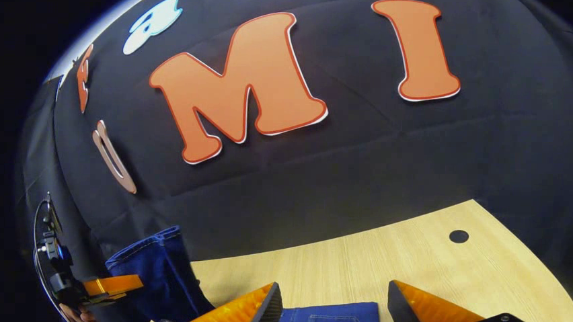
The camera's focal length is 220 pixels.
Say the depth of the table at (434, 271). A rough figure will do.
approximately 32 centimetres

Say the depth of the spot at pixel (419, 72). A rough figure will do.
approximately 35 centimetres

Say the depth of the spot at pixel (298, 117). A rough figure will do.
approximately 43 centimetres

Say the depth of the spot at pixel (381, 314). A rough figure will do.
approximately 29 centimetres

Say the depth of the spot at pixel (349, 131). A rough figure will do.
approximately 43 centimetres

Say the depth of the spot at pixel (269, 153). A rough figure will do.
approximately 48 centimetres

